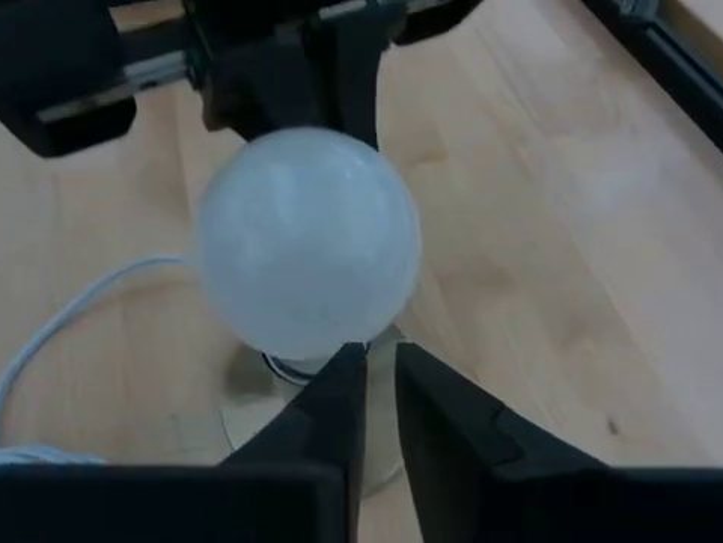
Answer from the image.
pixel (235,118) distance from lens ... 7.1 inches
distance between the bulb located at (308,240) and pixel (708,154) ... 12.9 inches
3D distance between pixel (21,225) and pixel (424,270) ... 9.8 inches
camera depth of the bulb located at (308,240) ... 4.8 inches
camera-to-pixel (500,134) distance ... 13.3 inches
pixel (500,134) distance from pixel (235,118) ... 8.4 inches
